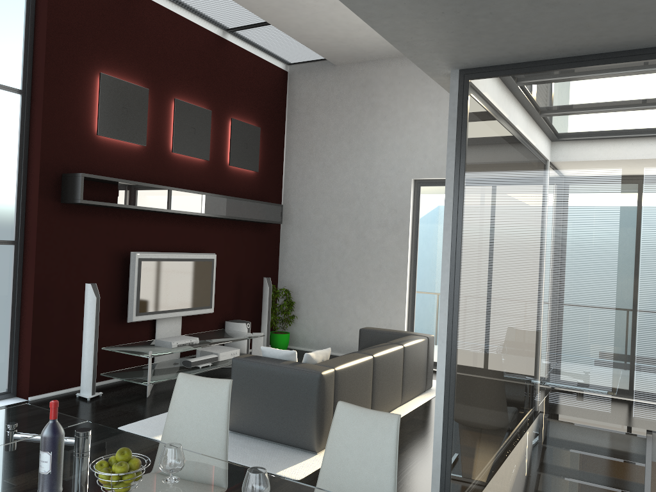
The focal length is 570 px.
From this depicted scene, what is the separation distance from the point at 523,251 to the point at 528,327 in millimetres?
403

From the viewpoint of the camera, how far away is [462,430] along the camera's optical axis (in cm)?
318

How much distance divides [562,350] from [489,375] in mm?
411

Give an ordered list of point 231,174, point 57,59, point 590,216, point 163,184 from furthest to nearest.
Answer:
point 231,174 > point 163,184 > point 57,59 > point 590,216

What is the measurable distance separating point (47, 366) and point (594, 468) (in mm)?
5119

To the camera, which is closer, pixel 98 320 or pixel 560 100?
pixel 560 100

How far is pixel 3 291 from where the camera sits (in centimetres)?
558

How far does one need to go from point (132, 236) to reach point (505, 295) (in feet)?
15.9

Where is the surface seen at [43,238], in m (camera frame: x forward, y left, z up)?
(5.69, 2.85, 0.07)

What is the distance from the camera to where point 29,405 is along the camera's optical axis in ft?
9.89

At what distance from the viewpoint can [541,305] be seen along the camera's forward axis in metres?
2.99

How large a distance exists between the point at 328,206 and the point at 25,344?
469 cm

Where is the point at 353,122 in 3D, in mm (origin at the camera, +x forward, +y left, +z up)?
(8703, -388, 1889)

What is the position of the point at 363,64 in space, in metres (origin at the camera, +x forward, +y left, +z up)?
(8.65, -0.54, 2.76)

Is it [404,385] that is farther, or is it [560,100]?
[404,385]

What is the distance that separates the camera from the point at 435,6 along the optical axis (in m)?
2.43

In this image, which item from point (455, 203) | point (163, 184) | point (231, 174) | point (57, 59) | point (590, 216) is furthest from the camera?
point (231, 174)

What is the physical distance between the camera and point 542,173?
301 centimetres

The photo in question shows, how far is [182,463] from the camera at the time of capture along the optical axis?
215 cm

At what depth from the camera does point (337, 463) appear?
245cm

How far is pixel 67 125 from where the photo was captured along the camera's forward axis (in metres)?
5.88

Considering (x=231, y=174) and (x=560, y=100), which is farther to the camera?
(x=231, y=174)

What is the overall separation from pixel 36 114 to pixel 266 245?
4.05 m
